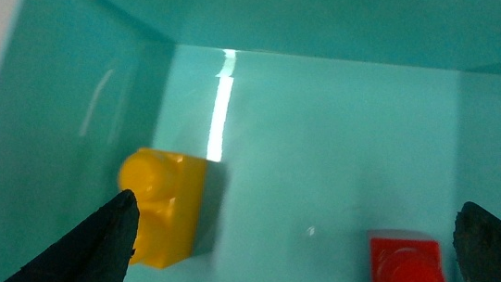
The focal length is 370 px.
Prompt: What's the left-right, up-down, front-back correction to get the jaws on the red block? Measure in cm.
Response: right by 5.5, then down by 7.2, then forward by 2.0

